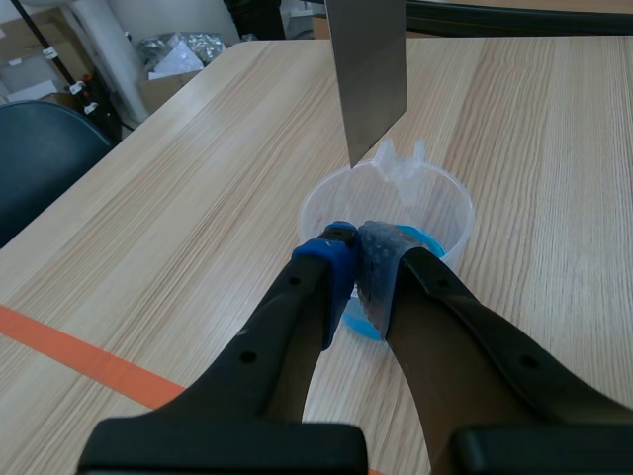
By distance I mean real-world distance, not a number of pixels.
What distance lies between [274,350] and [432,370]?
0.042m

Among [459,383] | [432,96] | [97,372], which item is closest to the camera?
[459,383]

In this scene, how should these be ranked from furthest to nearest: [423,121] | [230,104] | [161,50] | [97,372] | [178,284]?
1. [161,50]
2. [230,104]
3. [423,121]
4. [178,284]
5. [97,372]

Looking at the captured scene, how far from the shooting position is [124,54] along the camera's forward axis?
2.050 m

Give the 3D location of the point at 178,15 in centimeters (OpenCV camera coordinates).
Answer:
(-76.4, -124.0, 208.0)

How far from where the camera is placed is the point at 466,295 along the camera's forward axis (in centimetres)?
8.9

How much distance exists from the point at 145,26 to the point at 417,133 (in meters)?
2.276

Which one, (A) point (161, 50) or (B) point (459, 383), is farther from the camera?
(A) point (161, 50)

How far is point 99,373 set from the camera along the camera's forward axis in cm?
27.2

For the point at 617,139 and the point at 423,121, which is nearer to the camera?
the point at 617,139

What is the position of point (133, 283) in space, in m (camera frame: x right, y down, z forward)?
(-0.157, 0.033, 0.325)

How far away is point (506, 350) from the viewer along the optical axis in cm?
7.1

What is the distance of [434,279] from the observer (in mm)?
95

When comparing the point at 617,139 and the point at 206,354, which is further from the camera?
the point at 617,139

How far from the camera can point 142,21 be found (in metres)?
2.085

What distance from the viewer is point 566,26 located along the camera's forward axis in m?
0.485

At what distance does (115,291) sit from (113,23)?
7.308 feet

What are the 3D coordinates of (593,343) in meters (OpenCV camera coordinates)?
(0.162, 0.059, 0.227)

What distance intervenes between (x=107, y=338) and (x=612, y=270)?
0.361 metres

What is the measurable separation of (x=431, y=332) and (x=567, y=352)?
18.6cm

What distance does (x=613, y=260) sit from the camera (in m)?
0.261

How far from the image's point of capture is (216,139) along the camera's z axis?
1.494ft

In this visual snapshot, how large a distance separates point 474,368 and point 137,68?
250.0cm
